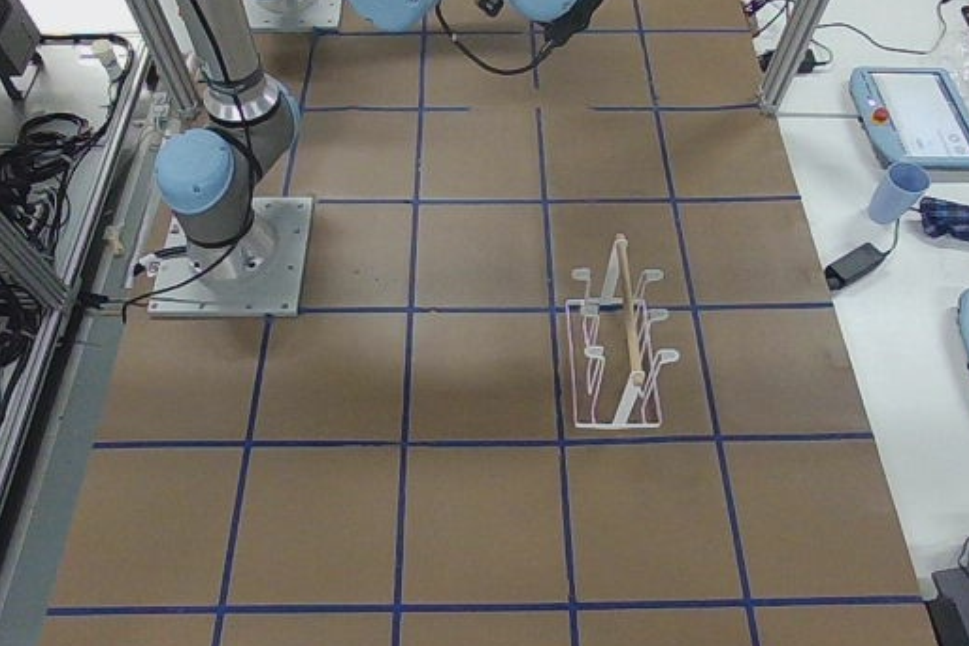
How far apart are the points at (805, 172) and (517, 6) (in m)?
0.991
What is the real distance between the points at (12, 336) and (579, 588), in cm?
170.9
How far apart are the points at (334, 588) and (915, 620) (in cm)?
78.2
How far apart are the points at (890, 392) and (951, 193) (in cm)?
50.2
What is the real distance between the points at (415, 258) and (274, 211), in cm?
27.7
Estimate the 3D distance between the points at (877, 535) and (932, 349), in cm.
42.5
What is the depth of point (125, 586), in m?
0.960
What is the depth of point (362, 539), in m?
0.992
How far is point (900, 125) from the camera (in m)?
1.451
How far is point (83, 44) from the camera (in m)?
2.489
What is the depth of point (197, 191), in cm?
102.0
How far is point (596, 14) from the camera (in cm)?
81.0
